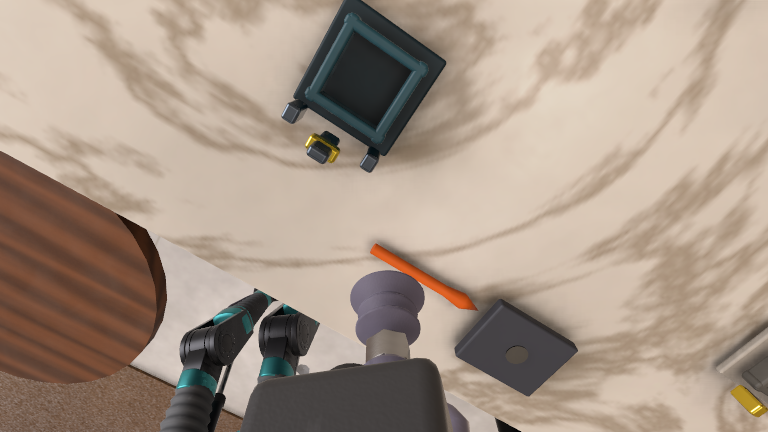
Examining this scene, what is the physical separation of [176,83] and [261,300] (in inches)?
41.42

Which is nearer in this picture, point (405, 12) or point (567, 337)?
point (405, 12)

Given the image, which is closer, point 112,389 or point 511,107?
point 511,107

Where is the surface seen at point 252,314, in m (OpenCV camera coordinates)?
(-0.371, 0.278, 1.116)

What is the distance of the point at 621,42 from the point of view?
0.22 m

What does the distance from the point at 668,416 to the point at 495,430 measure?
4.887 ft

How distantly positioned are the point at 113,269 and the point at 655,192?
0.58m

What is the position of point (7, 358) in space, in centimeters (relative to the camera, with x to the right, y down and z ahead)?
(-53.9, 20.4, 56.7)

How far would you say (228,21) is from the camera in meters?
0.23

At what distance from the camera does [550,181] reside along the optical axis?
0.25 m

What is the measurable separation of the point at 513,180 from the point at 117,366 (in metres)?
0.61

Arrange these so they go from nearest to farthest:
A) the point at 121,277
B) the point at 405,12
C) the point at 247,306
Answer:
the point at 405,12
the point at 121,277
the point at 247,306

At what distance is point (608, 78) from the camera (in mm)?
228

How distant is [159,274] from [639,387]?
1.776 ft

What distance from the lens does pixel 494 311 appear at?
0.904ft

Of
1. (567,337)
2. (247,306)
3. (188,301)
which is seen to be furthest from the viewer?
(188,301)

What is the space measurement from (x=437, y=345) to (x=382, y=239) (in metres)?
0.10

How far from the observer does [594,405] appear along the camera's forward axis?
0.32 m

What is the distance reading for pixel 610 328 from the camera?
0.29 meters

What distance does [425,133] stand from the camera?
0.24 meters

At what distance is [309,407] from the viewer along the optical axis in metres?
0.06

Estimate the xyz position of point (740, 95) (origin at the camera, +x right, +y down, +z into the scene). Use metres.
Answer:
(0.206, -0.070, 0.229)

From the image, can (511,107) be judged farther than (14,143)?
No
